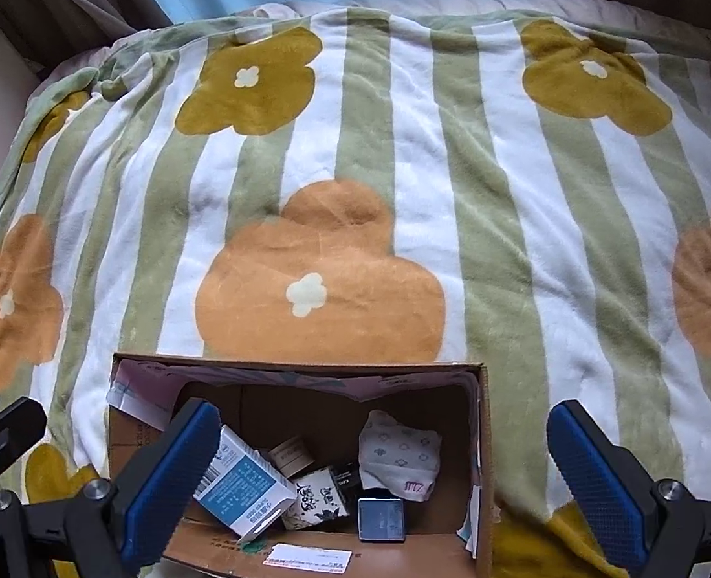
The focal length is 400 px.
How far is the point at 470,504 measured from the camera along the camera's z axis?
28.0 centimetres

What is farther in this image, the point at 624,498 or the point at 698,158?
the point at 698,158

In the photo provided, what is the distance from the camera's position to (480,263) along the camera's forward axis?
37.3 cm

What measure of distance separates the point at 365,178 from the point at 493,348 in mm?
228

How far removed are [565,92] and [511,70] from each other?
8.2cm

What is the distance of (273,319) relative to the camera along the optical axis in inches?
14.61

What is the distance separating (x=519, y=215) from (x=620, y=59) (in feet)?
1.247

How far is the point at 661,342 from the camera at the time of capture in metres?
0.316

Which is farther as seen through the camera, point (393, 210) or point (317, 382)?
point (393, 210)

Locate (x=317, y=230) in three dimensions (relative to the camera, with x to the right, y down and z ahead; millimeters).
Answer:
(-40, -62, 416)

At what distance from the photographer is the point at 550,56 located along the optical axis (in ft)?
1.512

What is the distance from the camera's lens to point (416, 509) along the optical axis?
0.305 meters

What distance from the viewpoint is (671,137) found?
1.271 feet

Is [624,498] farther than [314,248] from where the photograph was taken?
No

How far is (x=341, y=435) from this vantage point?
32.8cm

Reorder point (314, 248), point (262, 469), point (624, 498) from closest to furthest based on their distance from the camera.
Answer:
point (624, 498) → point (262, 469) → point (314, 248)

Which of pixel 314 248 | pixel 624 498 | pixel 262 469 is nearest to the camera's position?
pixel 624 498

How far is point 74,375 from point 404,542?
0.387 m

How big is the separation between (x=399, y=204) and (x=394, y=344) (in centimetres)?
15.2

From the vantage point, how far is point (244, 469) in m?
0.292

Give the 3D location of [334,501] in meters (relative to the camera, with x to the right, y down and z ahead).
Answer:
(-0.019, 0.177, 0.301)

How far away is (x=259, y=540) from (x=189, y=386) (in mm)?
157

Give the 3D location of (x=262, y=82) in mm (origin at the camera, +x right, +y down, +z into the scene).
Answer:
(-132, -289, 499)
